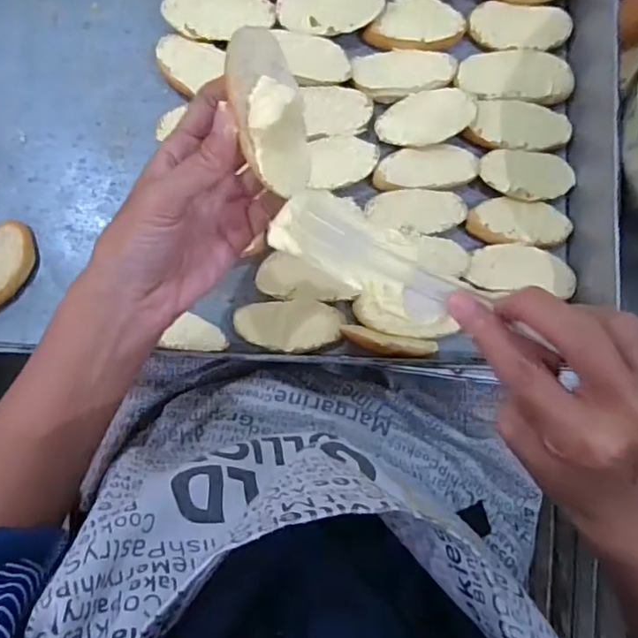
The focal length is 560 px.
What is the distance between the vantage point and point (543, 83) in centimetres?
48.7

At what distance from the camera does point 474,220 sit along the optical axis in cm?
47.2

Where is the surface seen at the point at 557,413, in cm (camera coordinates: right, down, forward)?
(10.3, 4.1, 24.9)

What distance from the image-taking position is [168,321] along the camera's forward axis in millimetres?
303

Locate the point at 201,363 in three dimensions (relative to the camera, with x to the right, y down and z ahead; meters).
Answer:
(-0.103, 0.039, 0.483)

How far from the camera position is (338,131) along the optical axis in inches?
18.35

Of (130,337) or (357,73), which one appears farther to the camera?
(357,73)

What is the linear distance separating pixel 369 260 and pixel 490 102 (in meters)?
0.281

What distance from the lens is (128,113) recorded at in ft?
1.516

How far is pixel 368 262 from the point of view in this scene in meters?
0.281

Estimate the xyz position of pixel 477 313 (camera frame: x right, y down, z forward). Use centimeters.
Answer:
(7.4, -0.3, 26.5)

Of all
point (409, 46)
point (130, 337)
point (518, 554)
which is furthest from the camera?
point (409, 46)

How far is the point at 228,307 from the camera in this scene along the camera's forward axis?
45.7 cm

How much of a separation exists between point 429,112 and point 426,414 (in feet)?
0.833

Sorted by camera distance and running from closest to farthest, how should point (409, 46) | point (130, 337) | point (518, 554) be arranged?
1. point (130, 337)
2. point (518, 554)
3. point (409, 46)

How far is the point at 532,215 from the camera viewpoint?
0.480 m

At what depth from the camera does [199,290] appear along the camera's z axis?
309 millimetres

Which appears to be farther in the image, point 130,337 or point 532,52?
point 532,52

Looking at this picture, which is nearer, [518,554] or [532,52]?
[518,554]

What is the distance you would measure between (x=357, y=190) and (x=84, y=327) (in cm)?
25.9

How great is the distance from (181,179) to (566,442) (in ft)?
0.706

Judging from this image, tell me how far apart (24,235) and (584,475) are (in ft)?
1.377

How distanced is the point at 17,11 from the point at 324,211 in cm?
36.7
